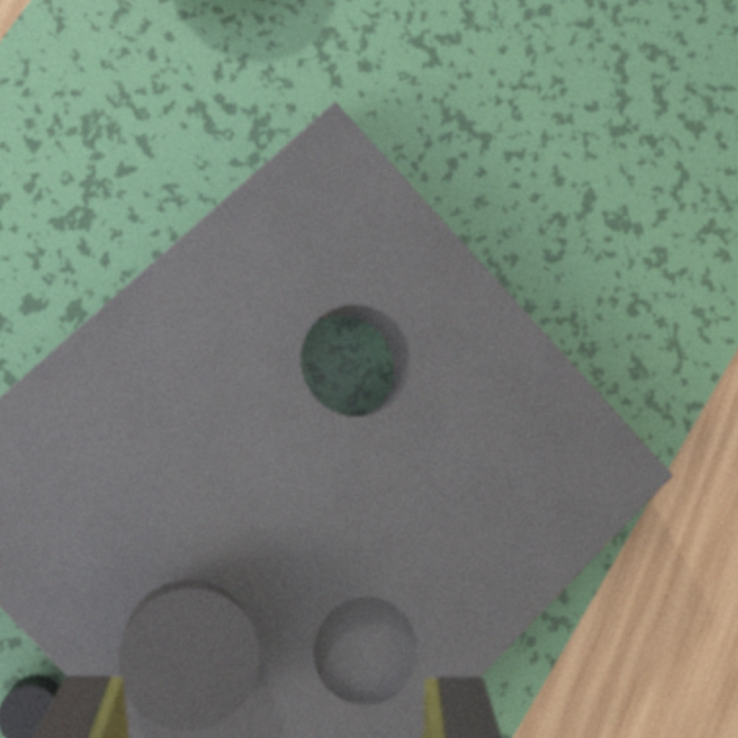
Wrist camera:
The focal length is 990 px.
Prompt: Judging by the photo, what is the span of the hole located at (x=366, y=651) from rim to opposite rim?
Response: 1.3 inches

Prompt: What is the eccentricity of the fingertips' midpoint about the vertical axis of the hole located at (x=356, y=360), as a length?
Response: 3.1 inches

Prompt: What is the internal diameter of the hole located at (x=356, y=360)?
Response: 1.4 inches

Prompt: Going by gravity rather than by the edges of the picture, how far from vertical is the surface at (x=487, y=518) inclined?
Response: 90°

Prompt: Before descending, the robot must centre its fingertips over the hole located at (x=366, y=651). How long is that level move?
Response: 2.0 inches

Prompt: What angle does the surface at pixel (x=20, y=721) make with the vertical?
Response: 90°

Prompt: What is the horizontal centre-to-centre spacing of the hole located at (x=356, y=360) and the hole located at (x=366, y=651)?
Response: 3.5 inches

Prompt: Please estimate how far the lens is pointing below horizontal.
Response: 77°

